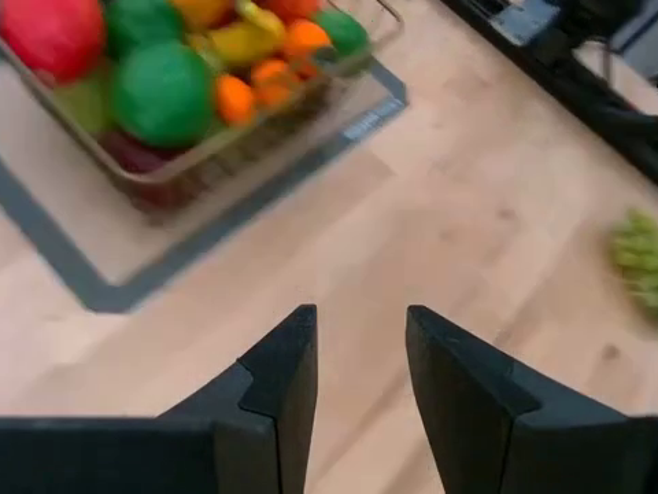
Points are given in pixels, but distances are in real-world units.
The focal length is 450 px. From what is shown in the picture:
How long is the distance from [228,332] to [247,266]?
6.1 cm

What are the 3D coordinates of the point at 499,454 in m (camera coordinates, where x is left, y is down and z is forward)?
(-0.024, 0.029, 0.062)

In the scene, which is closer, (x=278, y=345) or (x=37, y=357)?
(x=278, y=345)

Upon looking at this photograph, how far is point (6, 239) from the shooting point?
0.35 m

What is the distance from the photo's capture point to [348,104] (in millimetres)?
500

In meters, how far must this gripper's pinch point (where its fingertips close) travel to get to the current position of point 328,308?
0.29

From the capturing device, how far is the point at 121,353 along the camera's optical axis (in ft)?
1.10

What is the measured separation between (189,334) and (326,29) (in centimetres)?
27.9

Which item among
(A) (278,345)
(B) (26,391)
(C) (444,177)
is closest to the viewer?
(A) (278,345)

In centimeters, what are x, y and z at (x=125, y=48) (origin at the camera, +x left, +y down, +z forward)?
(15.5, -15.1, 33.4)

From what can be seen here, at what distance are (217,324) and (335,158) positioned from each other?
0.21 m

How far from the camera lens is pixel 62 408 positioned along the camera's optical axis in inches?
12.21

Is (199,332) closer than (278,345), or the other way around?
(278,345)

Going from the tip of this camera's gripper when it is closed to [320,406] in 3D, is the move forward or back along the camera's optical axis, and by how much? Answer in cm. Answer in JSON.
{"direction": "forward", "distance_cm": 24.8}

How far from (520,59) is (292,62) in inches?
15.47

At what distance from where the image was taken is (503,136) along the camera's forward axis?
0.55 meters

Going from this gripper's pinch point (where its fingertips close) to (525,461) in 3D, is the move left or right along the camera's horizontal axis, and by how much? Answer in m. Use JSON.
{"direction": "right", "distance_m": 0.017}

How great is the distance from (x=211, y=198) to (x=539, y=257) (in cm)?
34.8

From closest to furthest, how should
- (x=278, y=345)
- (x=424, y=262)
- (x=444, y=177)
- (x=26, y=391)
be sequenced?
(x=278, y=345) → (x=26, y=391) → (x=424, y=262) → (x=444, y=177)

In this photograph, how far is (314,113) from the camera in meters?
0.45

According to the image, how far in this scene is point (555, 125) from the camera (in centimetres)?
57.9

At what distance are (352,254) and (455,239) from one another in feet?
0.38

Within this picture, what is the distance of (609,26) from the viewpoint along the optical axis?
1.770 ft

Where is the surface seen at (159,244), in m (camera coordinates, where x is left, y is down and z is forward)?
(0.145, -0.002, 0.377)

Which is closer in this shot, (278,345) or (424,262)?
(278,345)

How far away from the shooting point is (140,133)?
0.985 ft

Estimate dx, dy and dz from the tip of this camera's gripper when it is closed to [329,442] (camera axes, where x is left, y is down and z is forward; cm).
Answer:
(0.8, 13.4, 23.9)
